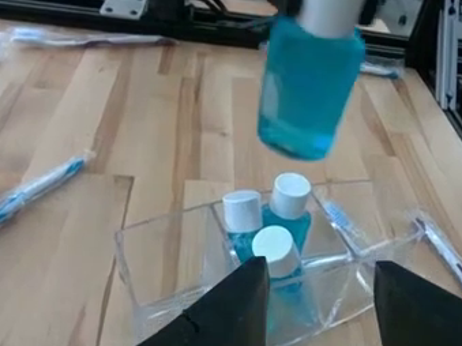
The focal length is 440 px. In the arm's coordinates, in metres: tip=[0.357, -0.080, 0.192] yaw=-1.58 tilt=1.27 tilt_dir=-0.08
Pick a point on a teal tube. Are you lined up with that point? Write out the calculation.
Teal tube: pixel (311, 56)
Going straight down, the gripper lands: below the picture
Offset right in the picture ~ -0.005 m
Offset up in the picture ~ 0.079 m
Picture right, in the arm's axes = (cos(yaw), sin(yaw)) = (cos(-1.58), sin(-1.58)) = (-0.009, -1.000)
Picture up, in the arm's axes = (-sin(yaw), cos(yaw)) = (1.000, -0.009)
Move = offset right * picture right + offset up * picture up = -0.005 * (-0.009, -1.000) + 0.079 * (1.000, -0.009) = (0.079, 0.004) m
Goal = tip + move = (0.357, -0.080) + (0.079, 0.004) = (0.436, -0.076) m
Distance to move = sqrt(0.079**2 + 0.004**2) = 0.079 m
Lined up (within 0.02 m)? 0.079 >= 0.02, so no
